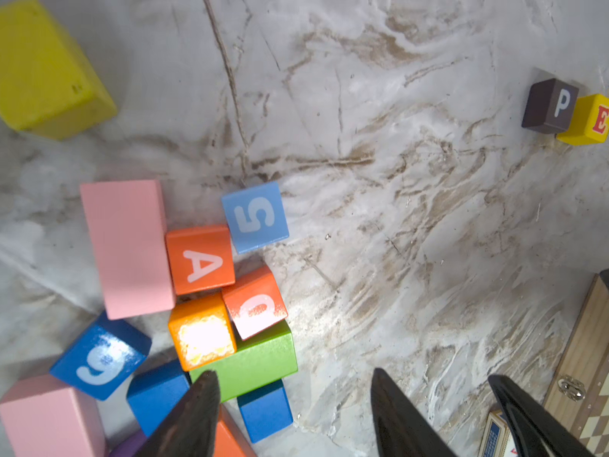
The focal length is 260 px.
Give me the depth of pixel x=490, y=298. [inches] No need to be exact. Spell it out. Nine inches.
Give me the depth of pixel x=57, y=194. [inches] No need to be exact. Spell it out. Four inches.
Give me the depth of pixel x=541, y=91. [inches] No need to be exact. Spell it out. Eight inches.
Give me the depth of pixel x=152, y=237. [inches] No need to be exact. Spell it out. Five inches.
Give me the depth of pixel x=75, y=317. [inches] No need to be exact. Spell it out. Five inches.
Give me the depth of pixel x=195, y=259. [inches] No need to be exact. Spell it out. Five inches.
